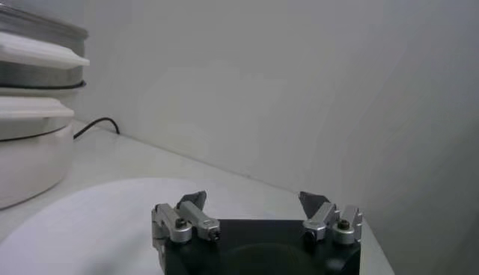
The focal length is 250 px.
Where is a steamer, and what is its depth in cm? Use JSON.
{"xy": [30, 45], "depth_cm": 22.0}
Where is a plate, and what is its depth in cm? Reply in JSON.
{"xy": [90, 217], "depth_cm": 26.9}
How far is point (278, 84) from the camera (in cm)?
48.3
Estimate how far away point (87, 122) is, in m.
0.608
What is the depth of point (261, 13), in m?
0.467
